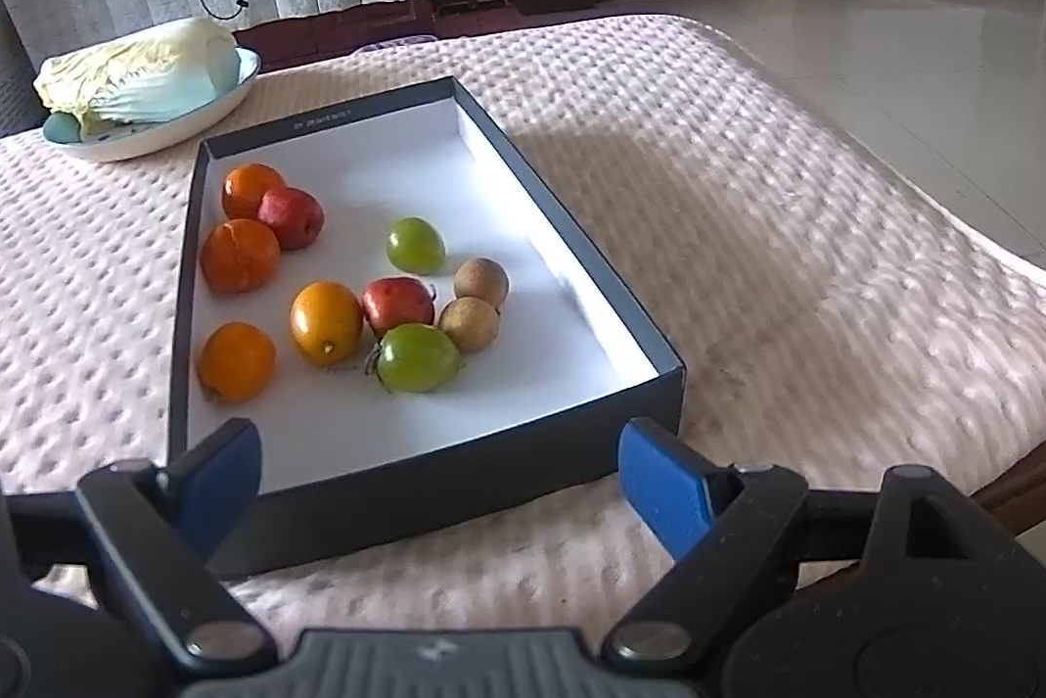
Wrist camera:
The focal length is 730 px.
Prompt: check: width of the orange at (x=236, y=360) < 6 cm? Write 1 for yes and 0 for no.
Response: 1

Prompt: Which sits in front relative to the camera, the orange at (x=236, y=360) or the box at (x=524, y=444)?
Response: box

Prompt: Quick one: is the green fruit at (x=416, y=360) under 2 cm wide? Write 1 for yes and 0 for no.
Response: 0

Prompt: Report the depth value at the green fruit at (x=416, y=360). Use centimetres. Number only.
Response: 28

